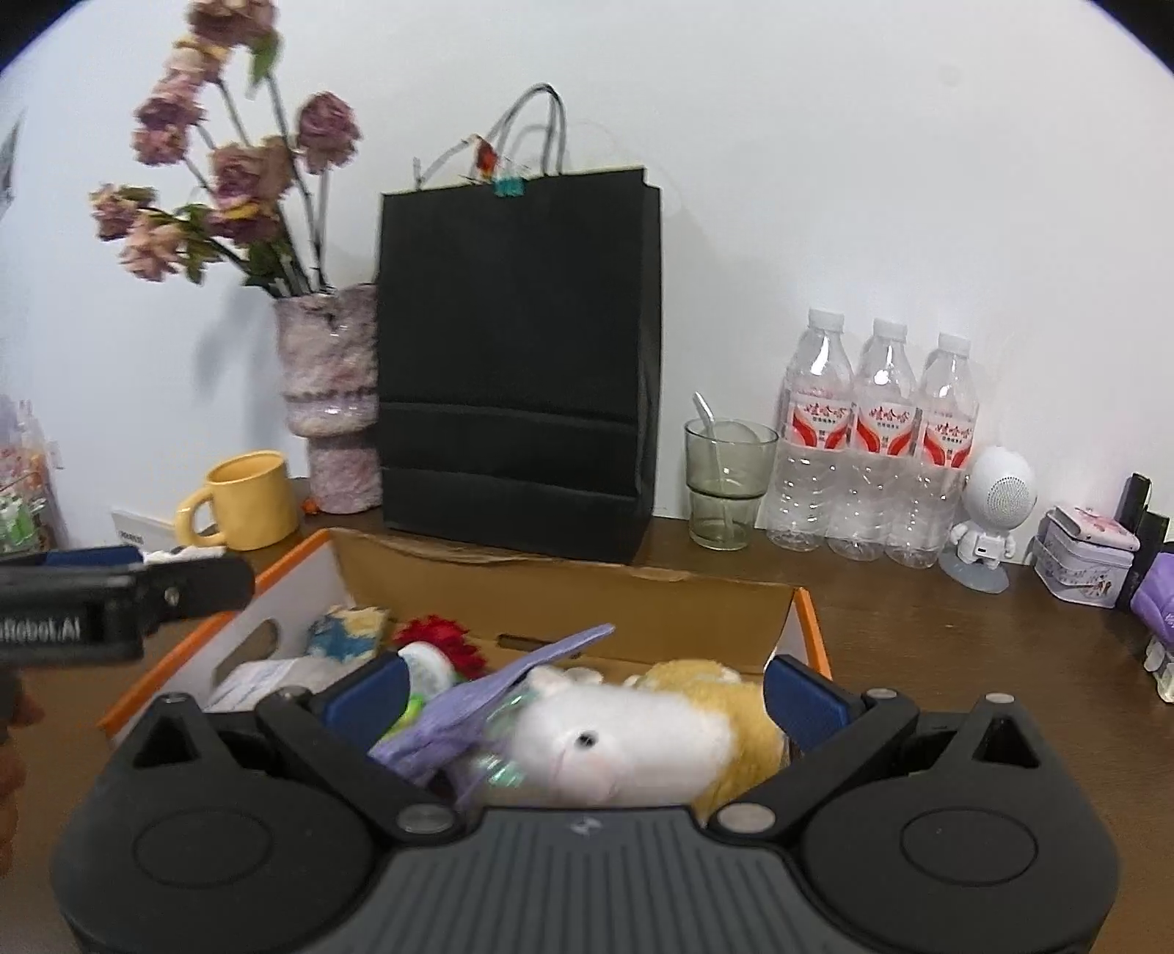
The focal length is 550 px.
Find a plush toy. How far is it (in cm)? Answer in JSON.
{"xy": [690, 733], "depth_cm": 20.0}
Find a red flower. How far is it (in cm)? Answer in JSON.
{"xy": [434, 630], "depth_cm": 31.6}
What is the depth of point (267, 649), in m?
0.30
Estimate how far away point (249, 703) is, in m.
0.23
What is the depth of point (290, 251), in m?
0.41
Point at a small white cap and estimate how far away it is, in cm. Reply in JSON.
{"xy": [817, 319], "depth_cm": 42.4}
